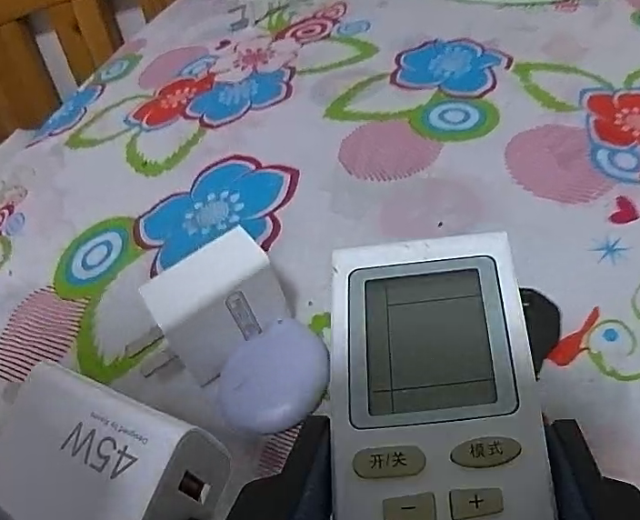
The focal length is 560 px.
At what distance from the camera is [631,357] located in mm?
173

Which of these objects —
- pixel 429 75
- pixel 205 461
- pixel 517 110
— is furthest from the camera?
pixel 429 75

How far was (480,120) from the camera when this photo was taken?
28.8 cm

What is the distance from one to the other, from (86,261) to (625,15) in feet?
1.373

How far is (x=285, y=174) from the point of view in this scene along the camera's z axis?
11.24 inches

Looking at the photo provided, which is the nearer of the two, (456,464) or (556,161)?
(456,464)

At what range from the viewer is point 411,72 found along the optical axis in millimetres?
340

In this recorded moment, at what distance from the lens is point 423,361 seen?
4.52 inches

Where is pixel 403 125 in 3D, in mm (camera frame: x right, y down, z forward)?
(43, -74, 297)

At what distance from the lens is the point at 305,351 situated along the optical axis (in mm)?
197

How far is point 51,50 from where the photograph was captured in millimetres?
743

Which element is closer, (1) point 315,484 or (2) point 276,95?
(1) point 315,484

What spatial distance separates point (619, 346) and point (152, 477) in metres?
0.159

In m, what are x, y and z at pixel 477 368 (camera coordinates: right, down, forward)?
(0.032, 0.022, 0.111)

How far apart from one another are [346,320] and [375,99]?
0.226 metres

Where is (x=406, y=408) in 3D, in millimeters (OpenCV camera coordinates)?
(17, 30, 110)

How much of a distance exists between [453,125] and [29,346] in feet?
0.795

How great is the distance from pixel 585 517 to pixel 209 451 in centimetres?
8.0

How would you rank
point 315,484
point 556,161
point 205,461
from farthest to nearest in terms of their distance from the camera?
1. point 556,161
2. point 205,461
3. point 315,484

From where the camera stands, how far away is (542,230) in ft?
0.734

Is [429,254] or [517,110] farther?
[517,110]

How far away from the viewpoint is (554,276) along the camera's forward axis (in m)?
0.205

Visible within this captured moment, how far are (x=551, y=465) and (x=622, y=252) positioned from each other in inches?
5.62
